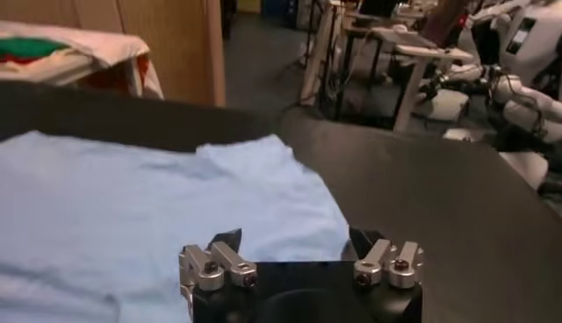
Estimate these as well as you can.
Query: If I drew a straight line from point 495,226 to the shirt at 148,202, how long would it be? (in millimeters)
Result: 512 mm.
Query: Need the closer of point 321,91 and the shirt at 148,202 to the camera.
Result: The shirt at 148,202.
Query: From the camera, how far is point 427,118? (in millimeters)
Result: 2693 mm.
